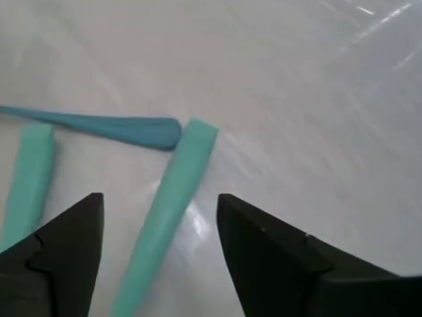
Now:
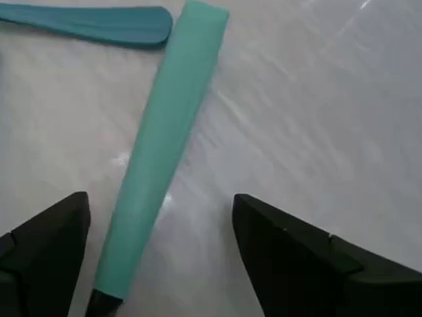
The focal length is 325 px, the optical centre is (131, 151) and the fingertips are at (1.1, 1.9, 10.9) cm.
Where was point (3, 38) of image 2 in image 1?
[65, 135]
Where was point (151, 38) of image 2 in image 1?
[165, 143]
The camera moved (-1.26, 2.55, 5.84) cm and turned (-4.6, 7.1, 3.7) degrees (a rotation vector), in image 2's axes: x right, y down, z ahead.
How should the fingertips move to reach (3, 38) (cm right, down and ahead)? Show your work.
In image 1: (65, 135)
Lens distortion: small
Without the rotation = (65, 135) rotated by (4.6, -7.1, -3.7) degrees = (19, 113)
Parallax in y = 113 - 38 = 75 px
Pixels from centre = 113 - 151 = -38 px
Depth = (focal length × move down - pixels from centre × move ahead) / parallax = (325 × 2.55 - (-38) × 5.84) / 75 = (828.75 - (-221.92)) / 75 = 1050.67 / 75 = 14.0 cm
Right of the camera = (x - centre x) × depth / focal length = (3 - 131) × 14.0 / 325 = -5.5 cm
Down from the camera = (y - centre y) × depth / focal length = (38 - 151) × 14.0 / 325 = -4.9 cm
From the fingertips = (right, down, depth) - fingertips = (-5.5, -4.9, 14.0) - (1.1, 1.9, 10.9) = (-6.6, -6.8, 3.1) cm
Would the fingertips close on that exact spot? no
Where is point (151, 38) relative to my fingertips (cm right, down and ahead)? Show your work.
In image 1: (165, 143)
Lens distortion: small
Without the rotation = (165, 143) rotated by (4.6, -7.1, -3.7) degrees = (123, 116)
Parallax in y = 116 - 38 = 78 px
Pixels from centre = 116 - 151 = -35 px
Depth = (focal length × move down - pixels from centre × move ahead) / parallax = (325 × 2.55 - (-35) × 5.84) / 78 = (828.75 - (-204.4)) / 78 = 1033.15 / 78 = 13.2 cm
Right of the camera = (x - centre x) × depth / focal length = (151 - 131) × 13.2 / 325 = 0.8 cm
Down from the camera = (y - centre y) × depth / focal length = (38 - 151) × 13.2 / 325 = -4.6 cm
From the fingertips = (right, down, depth) - fingertips = (0.8, -4.6, 13.2) - (1.1, 1.9, 10.9) = (-0.3, -6.5, 2.3) cm
Would the fingertips close on that exact spot? no
